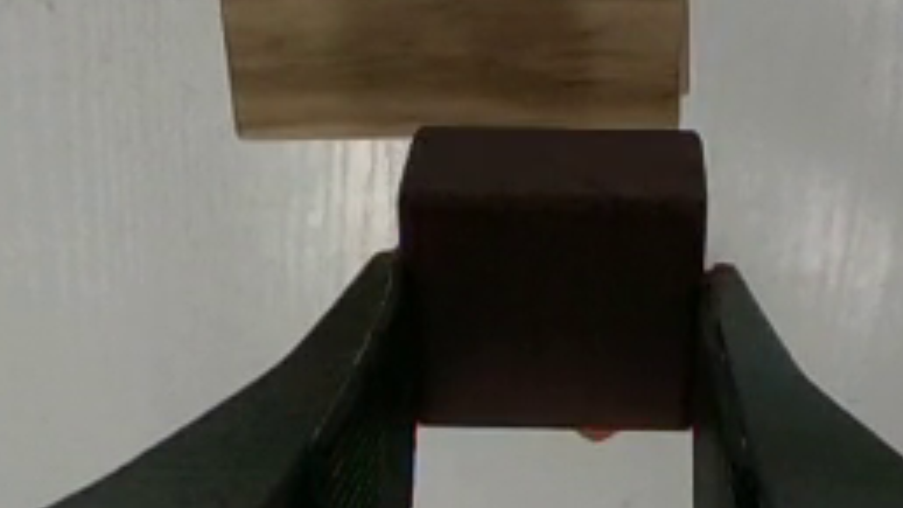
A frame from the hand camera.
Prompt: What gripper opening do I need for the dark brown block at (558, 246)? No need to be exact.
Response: For the dark brown block at (558, 246), the width is 28 millimetres.

